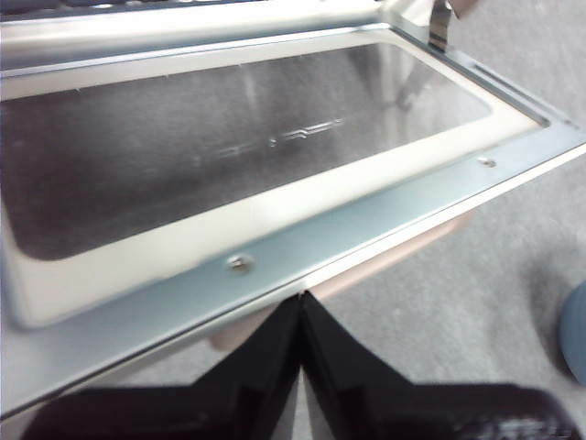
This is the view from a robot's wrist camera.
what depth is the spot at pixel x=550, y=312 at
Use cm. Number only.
36
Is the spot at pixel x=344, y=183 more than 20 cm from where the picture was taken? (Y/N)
N
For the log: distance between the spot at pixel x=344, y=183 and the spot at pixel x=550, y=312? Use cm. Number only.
29
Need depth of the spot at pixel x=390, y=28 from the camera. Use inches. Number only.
11
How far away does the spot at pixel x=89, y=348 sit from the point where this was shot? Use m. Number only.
0.11
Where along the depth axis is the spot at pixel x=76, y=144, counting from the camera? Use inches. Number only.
7
